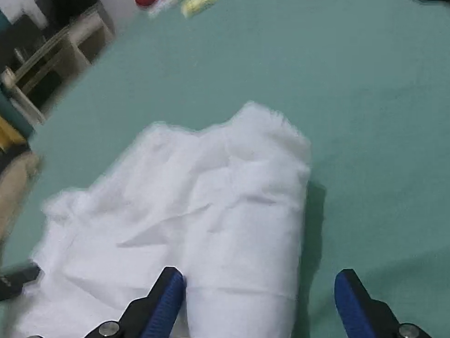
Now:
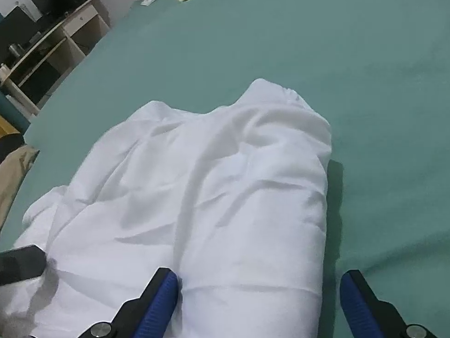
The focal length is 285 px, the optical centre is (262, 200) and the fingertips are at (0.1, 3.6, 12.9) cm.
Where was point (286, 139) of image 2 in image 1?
[269, 158]
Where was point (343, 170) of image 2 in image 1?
[326, 190]
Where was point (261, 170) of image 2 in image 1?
[246, 185]
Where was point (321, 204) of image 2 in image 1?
[298, 218]
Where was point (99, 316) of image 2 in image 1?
[105, 316]
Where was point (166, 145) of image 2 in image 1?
[164, 160]
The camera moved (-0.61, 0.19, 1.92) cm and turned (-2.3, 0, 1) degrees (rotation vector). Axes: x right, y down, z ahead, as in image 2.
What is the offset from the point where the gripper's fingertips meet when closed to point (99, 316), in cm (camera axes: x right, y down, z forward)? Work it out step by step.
Same point in image 1: (105, 316)
Lens distortion: noticeable, but triangulation still works here
Without the rotation = (105, 316) rotated by (2.3, 0, -1) degrees = (109, 306)
Parallax in x = 109 - 99 = 10 px
Pixels from centre = 109 - 262 = -153 px
Depth = (focal length × move right - pixels from centre × move ahead) / parallax = (285 × (-0.61) - (-153) × 1.92) / 10 = (-173.85 - (-293.76)) / 10 = 119.91 / 10 = 12.0 cm
Right of the camera ≈ -8.4 cm
Down from the camera ≈ 5.9 cm
Offset = (right, down, depth) - fingertips = (-8.4, 5.9, 12.0) - (0.1, 3.6, 12.9) = (-8.5, 2.3, -0.9) cm
Between the fingers? no
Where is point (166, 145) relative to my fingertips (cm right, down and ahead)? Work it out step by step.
Same point in image 1: (164, 160)
Lens distortion: small
Without the rotation = (164, 160) rotated by (2.3, 0, -1) degrees = (163, 150)
Parallax in y = 150 - 145 = 5 px, too small to triangulate
Depth ≈ 15.6 cm
Right of the camera ≈ -5.5 cm
Down from the camera ≈ -3.2 cm
Offset = (right, down, depth) - fingertips = (-5.5, -3.2, 15.6) - (0.1, 3.6, 12.9) = (-5.6, -6.8, 2.7) cm
Between the fingers? no
